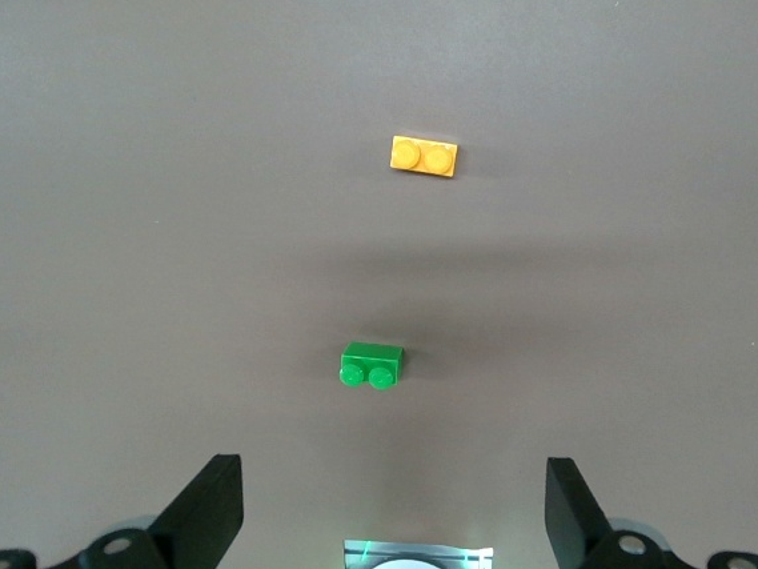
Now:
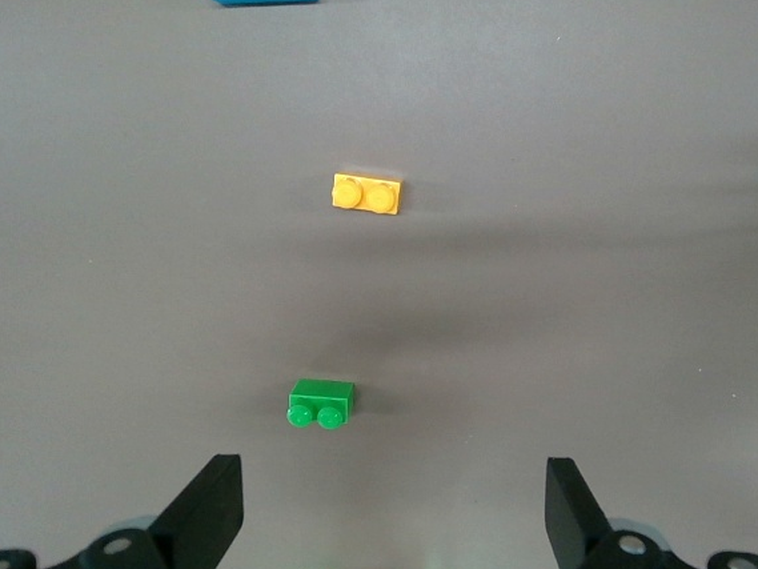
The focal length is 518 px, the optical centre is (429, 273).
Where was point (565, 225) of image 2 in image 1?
[618, 192]
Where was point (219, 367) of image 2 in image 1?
[273, 327]
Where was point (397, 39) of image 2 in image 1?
[457, 5]
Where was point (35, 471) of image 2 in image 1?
[98, 423]
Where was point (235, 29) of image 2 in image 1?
out of view
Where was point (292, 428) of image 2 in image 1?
[343, 387]
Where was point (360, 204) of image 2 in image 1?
[417, 165]
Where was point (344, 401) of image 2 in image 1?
[394, 363]
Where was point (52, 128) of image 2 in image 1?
[128, 92]
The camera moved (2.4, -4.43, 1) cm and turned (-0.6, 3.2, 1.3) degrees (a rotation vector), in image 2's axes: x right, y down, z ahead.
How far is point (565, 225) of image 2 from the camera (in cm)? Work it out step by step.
Match in image 1: (618, 192)
Lens distortion: small
With the camera's turn undone = (618, 192) rotated by (0.6, -3.2, -1.3) degrees = (584, 184)
Disparity in y = 184 - 225 = -41 px
Pixels from centre = 184 - 273 = -89 px
Depth = (focal length × move down - pixels from centre × move ahead) / disparity = (518 × (-4.43) - (-89) × 1) / (-41) = (-2294.74 - (-89)) / (-41) = -2205.74 / (-41) = 53.8 cm
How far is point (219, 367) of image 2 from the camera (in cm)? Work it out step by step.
Match in image 1: (273, 327)
Lens distortion: small
With the camera's turn undone = (273, 327) rotated by (0.6, -3.2, -1.3) degrees = (242, 326)
Disparity in y = 326 - 367 = -41 px
Pixels from centre = 326 - 273 = 53 px
Depth = (focal length × move down - pixels from centre × move ahead) / disparity = (518 × (-4.43) - 53 × 1) / (-41) = (-2294.74 - 53) / (-41) = -2347.74 / (-41) = 57.3 cm
